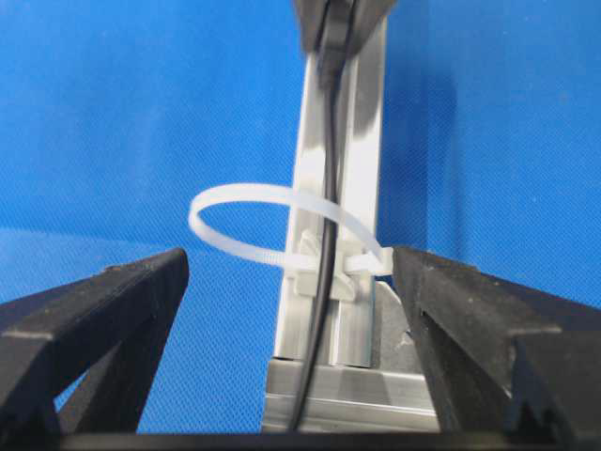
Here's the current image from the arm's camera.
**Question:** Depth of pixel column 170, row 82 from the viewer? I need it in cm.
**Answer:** 25.9 cm

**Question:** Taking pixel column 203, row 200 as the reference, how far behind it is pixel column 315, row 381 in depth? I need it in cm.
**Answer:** 2.7 cm

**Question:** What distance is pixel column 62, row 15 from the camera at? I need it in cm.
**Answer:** 27.4 cm

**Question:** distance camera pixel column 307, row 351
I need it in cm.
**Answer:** 18.2 cm

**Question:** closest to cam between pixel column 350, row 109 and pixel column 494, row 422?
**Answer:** pixel column 494, row 422

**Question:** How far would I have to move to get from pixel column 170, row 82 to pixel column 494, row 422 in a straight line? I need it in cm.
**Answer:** 19.8 cm

